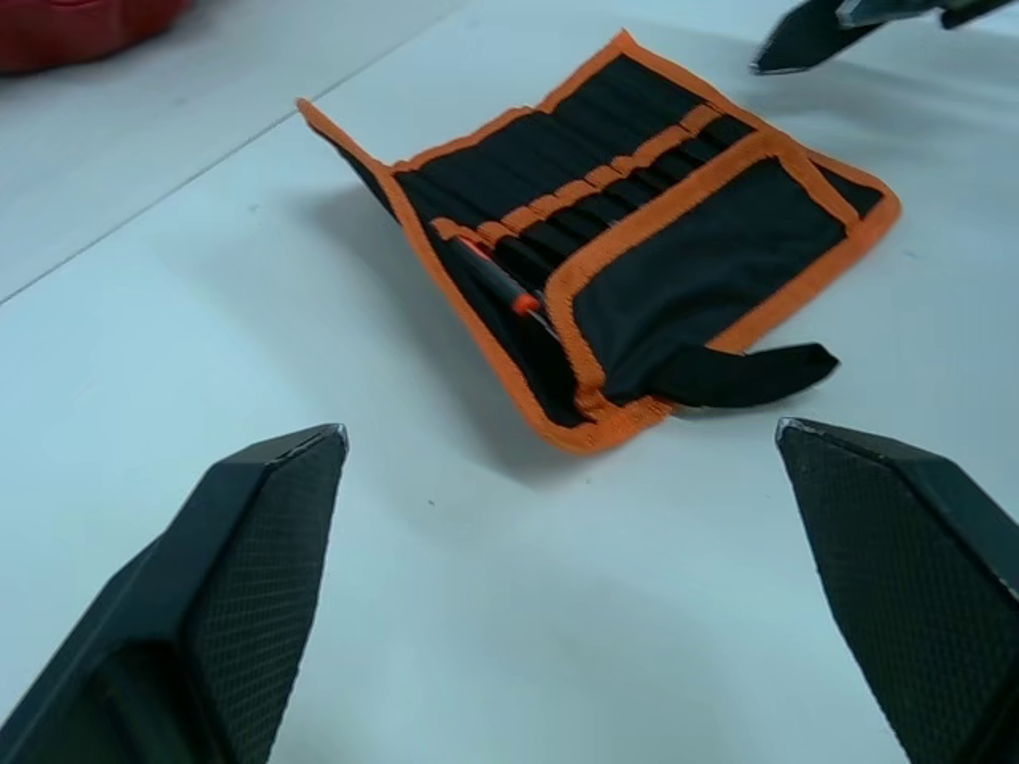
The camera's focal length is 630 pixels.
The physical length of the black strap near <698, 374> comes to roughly 2 inches.
